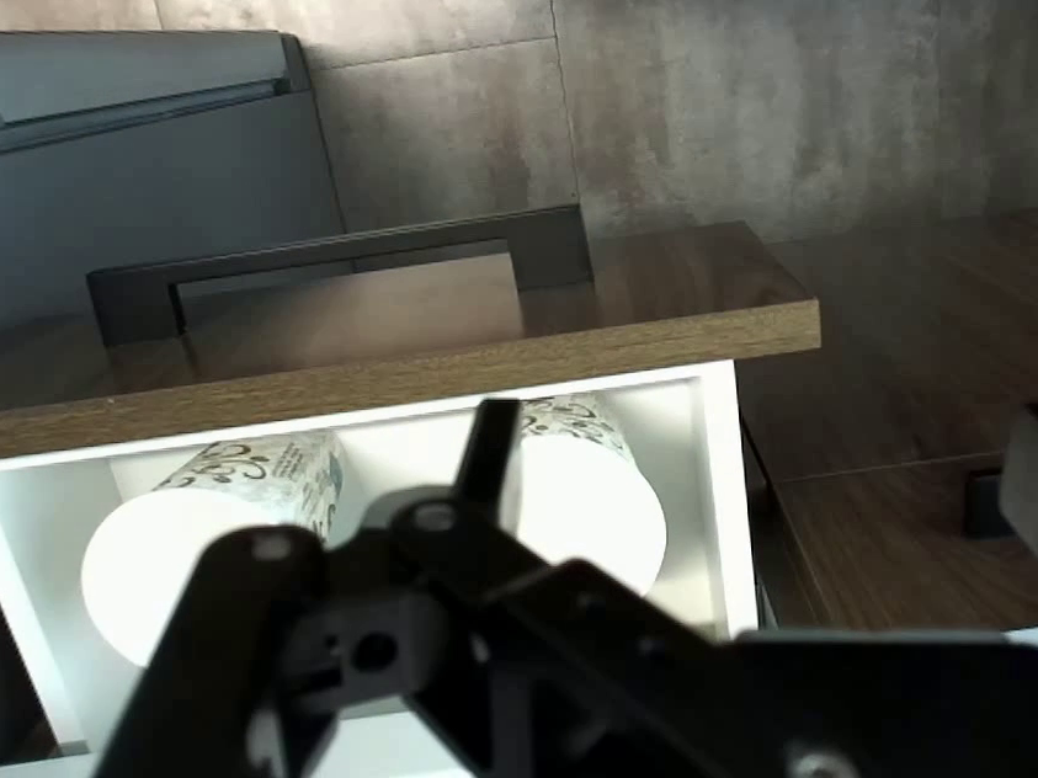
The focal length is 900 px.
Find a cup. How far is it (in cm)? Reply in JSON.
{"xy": [266, 480], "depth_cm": 37.0}
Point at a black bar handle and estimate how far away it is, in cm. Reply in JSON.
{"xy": [134, 296], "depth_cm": 39.6}
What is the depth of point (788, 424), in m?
0.597
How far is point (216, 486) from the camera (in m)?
0.350
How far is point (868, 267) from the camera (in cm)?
92.7
